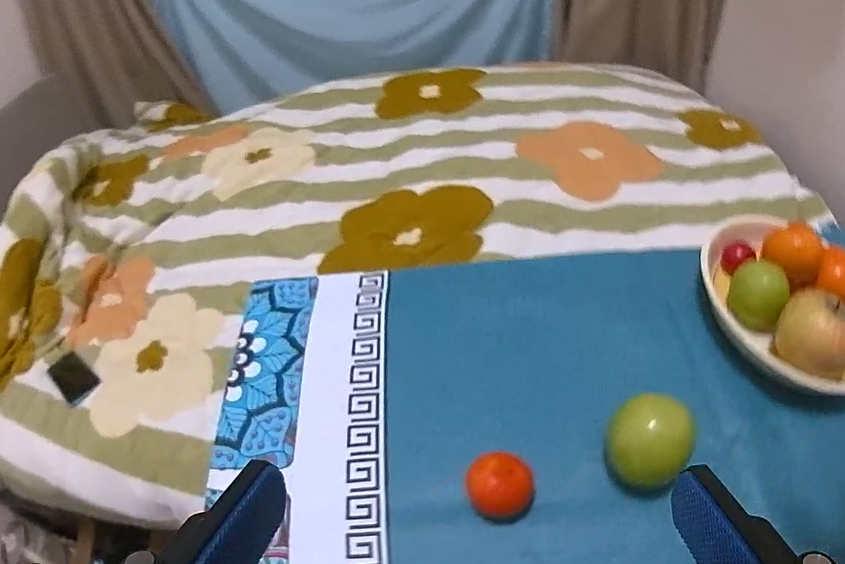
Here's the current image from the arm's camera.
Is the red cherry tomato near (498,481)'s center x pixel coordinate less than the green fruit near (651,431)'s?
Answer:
yes
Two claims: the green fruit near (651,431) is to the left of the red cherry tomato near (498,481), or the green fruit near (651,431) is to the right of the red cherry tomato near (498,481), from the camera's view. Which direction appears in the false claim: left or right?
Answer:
left
